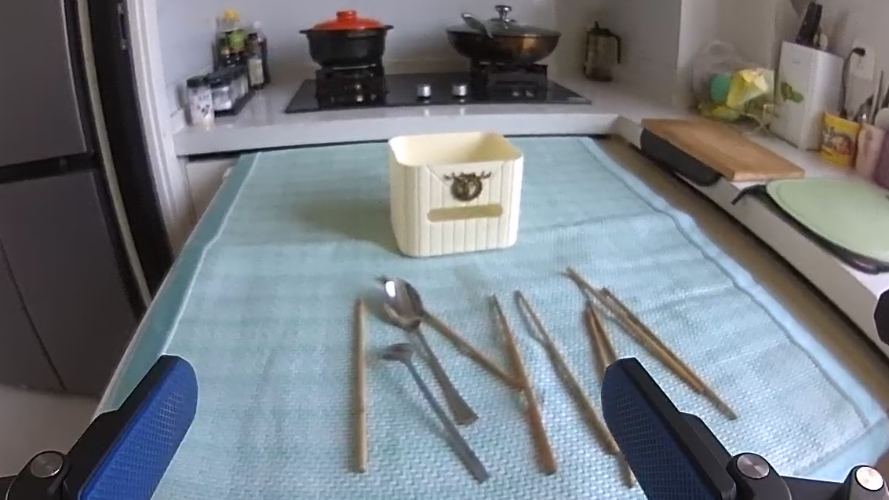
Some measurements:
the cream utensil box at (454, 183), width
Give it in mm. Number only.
164
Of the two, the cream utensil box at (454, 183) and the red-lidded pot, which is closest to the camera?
cream utensil box
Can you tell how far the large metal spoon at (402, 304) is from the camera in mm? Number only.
509
